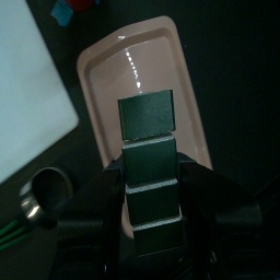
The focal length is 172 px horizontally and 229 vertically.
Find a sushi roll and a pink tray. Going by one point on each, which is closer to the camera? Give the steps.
Sushi roll: pixel (148, 118), depth ≈ 9.7 cm
Pink tray: pixel (118, 57), depth ≈ 24.9 cm
Comparison: 9.7 < 24.9
Answer: sushi roll
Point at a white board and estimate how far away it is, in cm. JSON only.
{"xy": [22, 79], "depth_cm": 23.3}
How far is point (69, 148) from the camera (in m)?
0.246
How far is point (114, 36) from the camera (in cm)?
24.3
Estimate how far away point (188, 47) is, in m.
0.262
